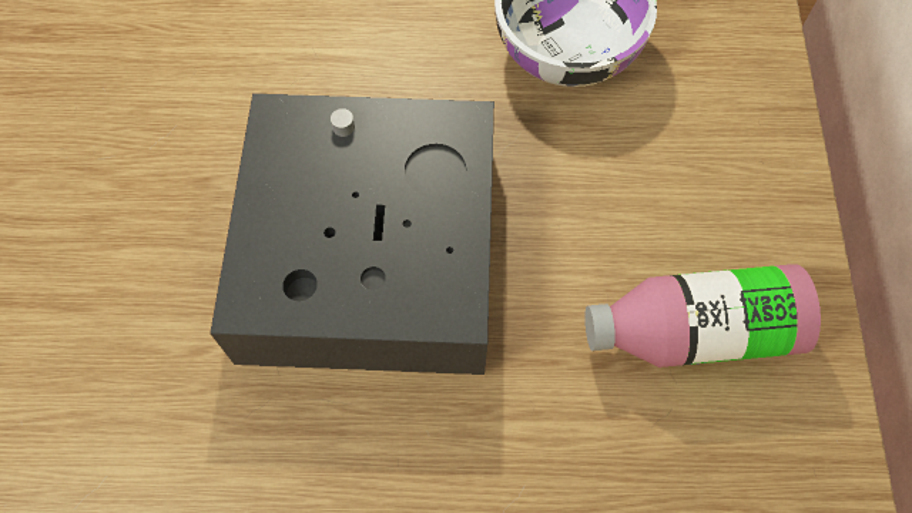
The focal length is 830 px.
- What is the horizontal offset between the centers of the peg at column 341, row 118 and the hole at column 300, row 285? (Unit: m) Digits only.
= 0.120
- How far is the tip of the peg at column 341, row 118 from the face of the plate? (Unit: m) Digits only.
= 0.011
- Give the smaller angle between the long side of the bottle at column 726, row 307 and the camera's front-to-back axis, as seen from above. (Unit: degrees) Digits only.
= 84
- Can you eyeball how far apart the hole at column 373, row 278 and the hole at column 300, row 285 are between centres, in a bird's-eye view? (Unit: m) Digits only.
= 0.046
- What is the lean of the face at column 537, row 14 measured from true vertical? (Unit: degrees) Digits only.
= 48
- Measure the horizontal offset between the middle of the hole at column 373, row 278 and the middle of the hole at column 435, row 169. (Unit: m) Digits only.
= 0.089
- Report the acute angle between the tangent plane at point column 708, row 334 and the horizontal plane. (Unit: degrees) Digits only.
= 41
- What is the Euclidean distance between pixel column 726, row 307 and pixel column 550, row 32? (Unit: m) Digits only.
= 0.286
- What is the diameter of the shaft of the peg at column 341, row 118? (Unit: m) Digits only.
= 0.015
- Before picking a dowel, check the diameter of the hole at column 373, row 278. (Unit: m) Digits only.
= 0.016
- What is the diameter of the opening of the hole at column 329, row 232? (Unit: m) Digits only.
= 0.008
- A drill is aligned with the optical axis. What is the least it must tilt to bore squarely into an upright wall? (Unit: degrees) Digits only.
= 65
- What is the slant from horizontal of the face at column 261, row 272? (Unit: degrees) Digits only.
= 0
